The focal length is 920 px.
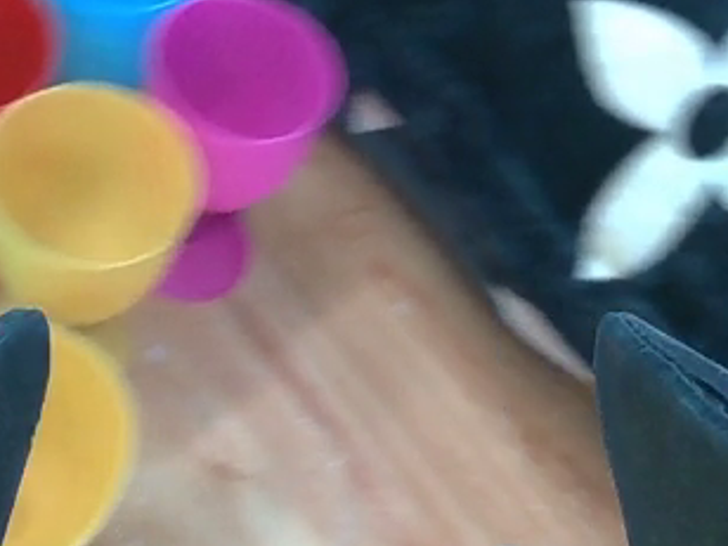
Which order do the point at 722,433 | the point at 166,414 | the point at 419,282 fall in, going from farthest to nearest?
the point at 419,282
the point at 166,414
the point at 722,433

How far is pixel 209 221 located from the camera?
0.548 meters

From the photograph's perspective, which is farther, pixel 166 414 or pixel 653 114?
pixel 166 414

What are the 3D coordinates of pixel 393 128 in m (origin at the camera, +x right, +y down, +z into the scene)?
(0.016, -0.081, 0.511)

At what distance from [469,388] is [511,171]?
0.510ft

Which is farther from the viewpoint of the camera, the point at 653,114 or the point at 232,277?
the point at 232,277

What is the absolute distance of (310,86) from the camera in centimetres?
42.4

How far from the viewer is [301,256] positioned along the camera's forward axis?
0.559 m

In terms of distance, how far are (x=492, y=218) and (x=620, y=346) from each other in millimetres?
320

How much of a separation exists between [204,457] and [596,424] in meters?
0.242

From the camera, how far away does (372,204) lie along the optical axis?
1.948ft

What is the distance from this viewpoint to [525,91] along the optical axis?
44.5cm

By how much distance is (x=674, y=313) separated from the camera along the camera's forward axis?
430 mm

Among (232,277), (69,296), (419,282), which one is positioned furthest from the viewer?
(419,282)

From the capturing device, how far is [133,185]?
41.0 centimetres

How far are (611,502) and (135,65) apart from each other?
0.365 meters

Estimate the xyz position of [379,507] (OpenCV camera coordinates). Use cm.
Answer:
(0.8, 12.6, 50.4)

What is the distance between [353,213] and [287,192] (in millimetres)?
44

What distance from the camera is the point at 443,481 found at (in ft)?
1.714

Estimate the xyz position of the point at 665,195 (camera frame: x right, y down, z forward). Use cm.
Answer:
(13.8, -3.6, 42.2)

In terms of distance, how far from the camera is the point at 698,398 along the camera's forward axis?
108mm

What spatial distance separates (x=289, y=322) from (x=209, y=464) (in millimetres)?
95

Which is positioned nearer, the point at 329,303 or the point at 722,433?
the point at 722,433
